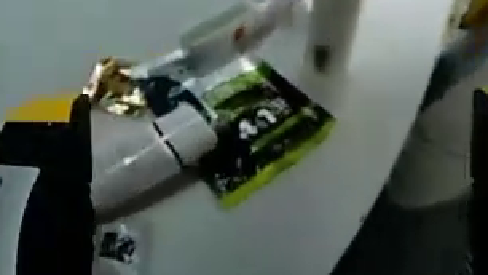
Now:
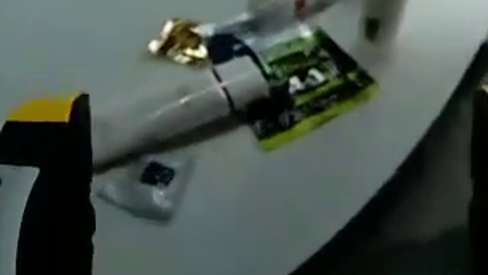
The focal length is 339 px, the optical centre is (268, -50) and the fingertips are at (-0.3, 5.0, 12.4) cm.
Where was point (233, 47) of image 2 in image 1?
[171, 92]
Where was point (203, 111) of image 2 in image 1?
[149, 173]
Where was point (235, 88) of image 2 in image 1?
[180, 142]
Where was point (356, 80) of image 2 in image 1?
[312, 116]
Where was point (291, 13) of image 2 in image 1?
[229, 46]
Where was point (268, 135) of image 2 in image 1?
[229, 188]
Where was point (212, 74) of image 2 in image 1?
[153, 128]
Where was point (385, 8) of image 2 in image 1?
[334, 36]
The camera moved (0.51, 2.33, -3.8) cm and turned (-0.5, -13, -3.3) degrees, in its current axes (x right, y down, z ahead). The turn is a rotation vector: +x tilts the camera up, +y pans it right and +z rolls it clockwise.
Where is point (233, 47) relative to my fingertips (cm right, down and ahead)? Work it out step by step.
In image 1: (171, 92)
Lens distortion: too large to triangulate
Depth: about 32.6 cm
Right of the camera: about -3.4 cm
Down from the camera: about 9.6 cm
From the fingertips = (right, down, depth) - fingertips = (-3.4, 9.6, 32.6) - (-0.3, 5.0, 12.4) = (-3.1, 4.6, 20.2) cm
If I closed now, would that point be between the fingertips? no
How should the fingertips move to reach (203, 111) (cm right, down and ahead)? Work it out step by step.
In image 1: (149, 173)
Lens distortion: too large to triangulate
Depth: about 23.7 cm
Right of the camera: about -5.0 cm
Down from the camera: about 12.4 cm
From the fingertips = (right, down, depth) - fingertips = (-5.0, 12.4, 23.7) - (-0.3, 5.0, 12.4) = (-4.7, 7.4, 11.3) cm
If I closed now, would that point be between the fingertips? no
